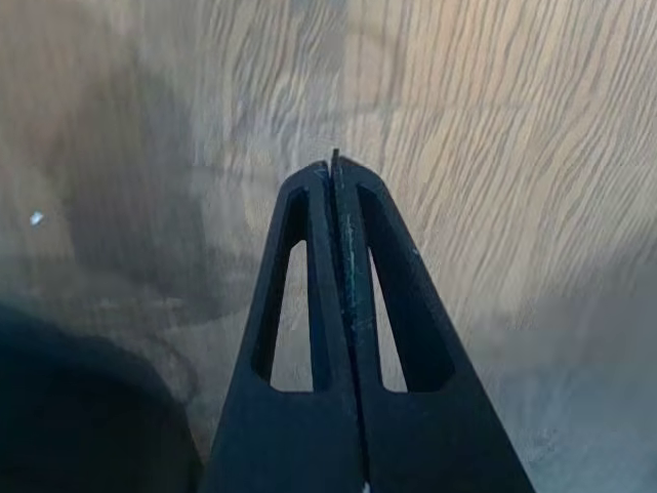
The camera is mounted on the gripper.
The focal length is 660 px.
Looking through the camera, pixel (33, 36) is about 35.8 centimeters away.
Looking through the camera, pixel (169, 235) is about 47.7 centimeters away.
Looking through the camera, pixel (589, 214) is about 49.9 centimeters away.
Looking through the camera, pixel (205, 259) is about 49.9 centimeters away.
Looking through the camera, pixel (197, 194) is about 45.1 centimeters away.
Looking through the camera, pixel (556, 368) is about 64.3 centimeters away.
